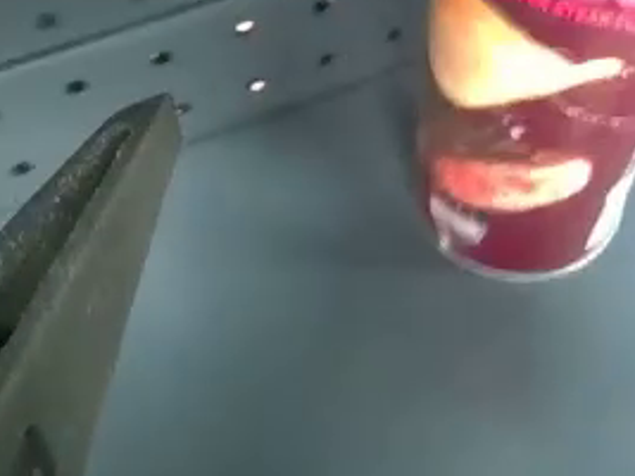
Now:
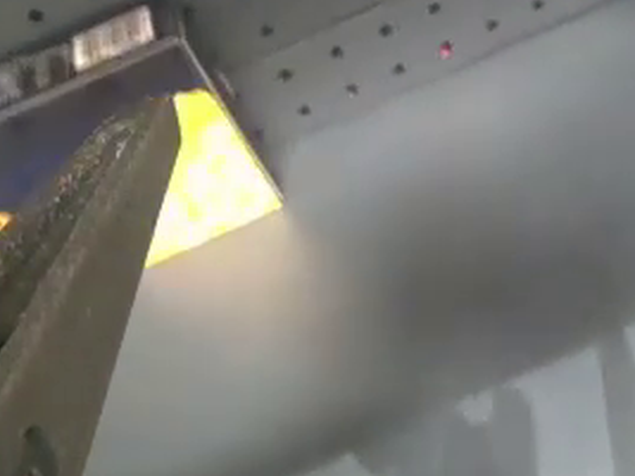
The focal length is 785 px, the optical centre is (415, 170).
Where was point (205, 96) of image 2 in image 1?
out of view
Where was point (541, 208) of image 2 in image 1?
out of view
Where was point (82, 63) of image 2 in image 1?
out of view
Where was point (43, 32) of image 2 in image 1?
out of view
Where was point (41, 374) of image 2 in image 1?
on the gripper
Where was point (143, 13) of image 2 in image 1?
out of view
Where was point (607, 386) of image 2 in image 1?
out of view
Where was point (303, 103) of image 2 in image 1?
out of view
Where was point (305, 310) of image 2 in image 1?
out of view
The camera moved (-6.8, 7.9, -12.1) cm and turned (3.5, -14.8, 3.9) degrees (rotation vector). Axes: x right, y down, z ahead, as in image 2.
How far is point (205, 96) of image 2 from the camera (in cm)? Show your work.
In image 1: out of view, so can't triangulate
Depth ≈ 29.6 cm
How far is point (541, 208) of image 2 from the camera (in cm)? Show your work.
In image 1: out of view, so can't triangulate
Depth ≈ 32.5 cm
